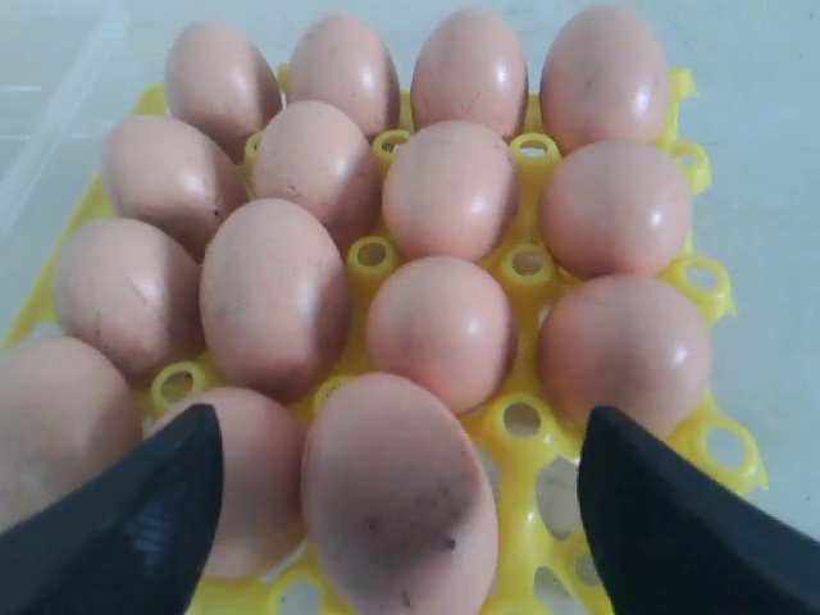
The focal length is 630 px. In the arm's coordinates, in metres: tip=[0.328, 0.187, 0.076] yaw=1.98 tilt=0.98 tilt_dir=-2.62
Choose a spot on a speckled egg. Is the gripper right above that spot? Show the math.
Speckled egg: pixel (396, 492)
Where the gripper would land: (415, 474)
Offset right in the picture ≈ -0.003 m
Offset up in the picture ≈ -0.003 m
Picture right, in the arm's axes = (cos(yaw), sin(yaw)) = (cos(1.98), sin(1.98)) = (-0.398, 0.917)
Picture up, in the arm's axes = (-sin(yaw), cos(yaw)) = (-0.917, -0.398)
Move = offset right * picture right + offset up * picture up = -0.003 * (-0.398, 0.917) + (-0.003) * (-0.917, -0.398) = (0.004, -0.002) m
Goal = tip + move = (0.328, 0.187) + (0.004, -0.002) = (0.332, 0.185) m
Length of the move = sqrt(0.004^2 + (-0.002)^2) = 0.004 m
Lined up (within 0.02 m)? 0.004 < 0.02, so yes
